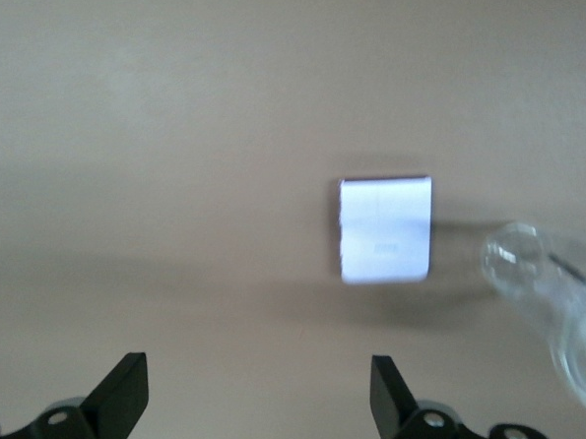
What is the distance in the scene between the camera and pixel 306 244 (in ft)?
1.08

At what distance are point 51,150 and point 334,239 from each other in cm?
25.3

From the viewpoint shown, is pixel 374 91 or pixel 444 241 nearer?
pixel 374 91

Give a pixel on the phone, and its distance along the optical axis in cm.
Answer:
(385,229), 31.6 cm

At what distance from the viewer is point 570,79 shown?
297 millimetres

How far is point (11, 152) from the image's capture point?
32.2 cm

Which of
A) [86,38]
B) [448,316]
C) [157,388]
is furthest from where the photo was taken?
[157,388]

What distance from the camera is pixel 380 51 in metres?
0.30

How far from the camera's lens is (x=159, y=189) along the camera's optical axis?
325 mm

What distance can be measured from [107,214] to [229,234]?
0.357 ft

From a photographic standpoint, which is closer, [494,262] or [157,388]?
[494,262]

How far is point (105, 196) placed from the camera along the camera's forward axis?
327 millimetres

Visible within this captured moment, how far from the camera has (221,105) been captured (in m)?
0.31

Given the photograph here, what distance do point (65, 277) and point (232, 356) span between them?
0.17m

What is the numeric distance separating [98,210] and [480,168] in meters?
0.33

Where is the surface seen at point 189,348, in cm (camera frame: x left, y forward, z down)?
(9.7, 35.4, 12.2)

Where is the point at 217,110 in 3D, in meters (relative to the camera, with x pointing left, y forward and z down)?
(0.062, 0.310, -0.088)

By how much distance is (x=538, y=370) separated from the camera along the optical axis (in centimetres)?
34.7
